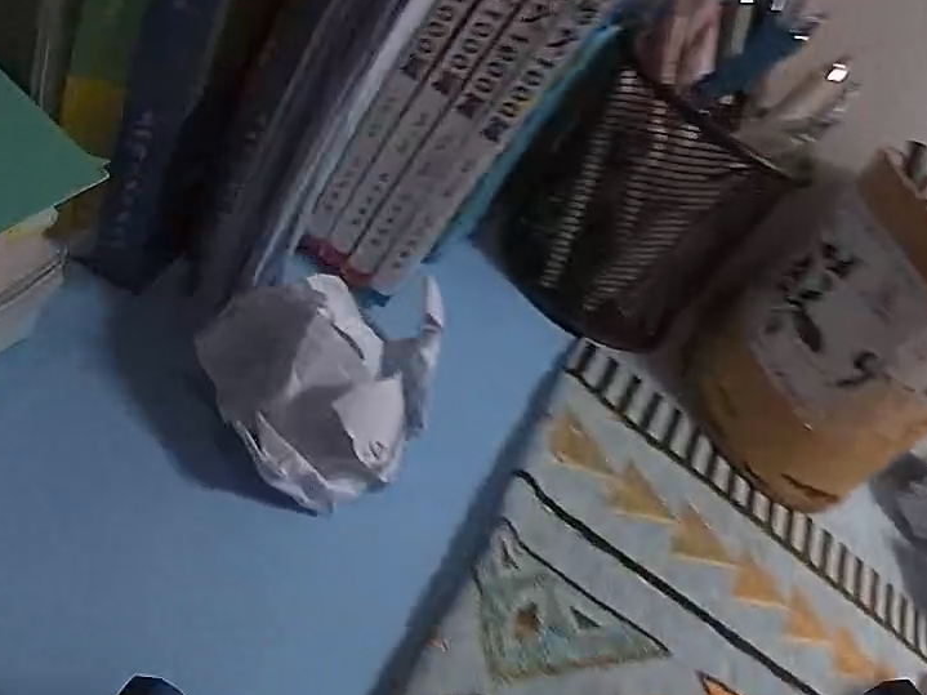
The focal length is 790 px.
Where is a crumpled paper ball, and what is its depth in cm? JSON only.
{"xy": [325, 396], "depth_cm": 16.9}
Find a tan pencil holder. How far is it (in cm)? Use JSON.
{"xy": [860, 344], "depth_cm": 25.6}
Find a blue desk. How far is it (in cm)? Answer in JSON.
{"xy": [9, 525], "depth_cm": 14.4}
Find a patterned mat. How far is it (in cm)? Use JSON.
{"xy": [525, 628], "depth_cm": 20.3}
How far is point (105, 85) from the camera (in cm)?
15.6
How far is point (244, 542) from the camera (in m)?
0.174
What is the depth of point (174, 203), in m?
0.186
